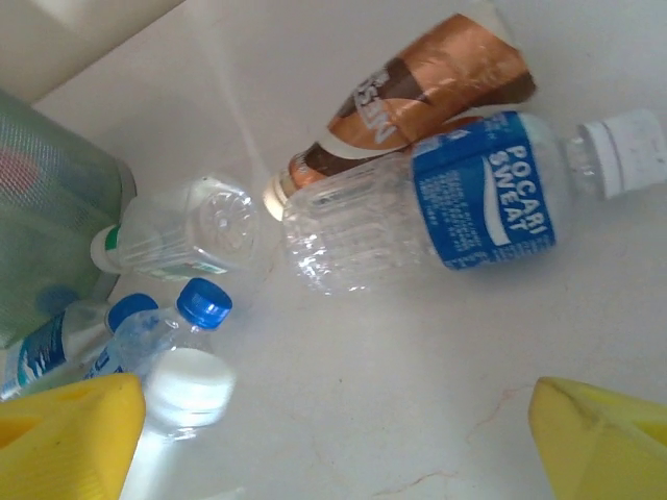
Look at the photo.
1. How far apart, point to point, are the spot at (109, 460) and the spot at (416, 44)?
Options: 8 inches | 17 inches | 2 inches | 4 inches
8 inches
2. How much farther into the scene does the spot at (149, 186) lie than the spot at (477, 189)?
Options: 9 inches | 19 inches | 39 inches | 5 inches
9 inches
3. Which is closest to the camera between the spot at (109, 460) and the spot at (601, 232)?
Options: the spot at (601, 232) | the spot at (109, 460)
the spot at (109, 460)
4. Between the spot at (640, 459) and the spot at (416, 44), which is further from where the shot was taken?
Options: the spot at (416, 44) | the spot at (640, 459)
the spot at (416, 44)
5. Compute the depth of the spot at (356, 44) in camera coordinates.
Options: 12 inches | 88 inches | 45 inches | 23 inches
12 inches
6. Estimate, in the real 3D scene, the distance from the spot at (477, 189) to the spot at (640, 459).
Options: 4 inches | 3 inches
4 inches
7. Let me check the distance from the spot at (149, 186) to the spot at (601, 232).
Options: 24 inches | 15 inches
15 inches
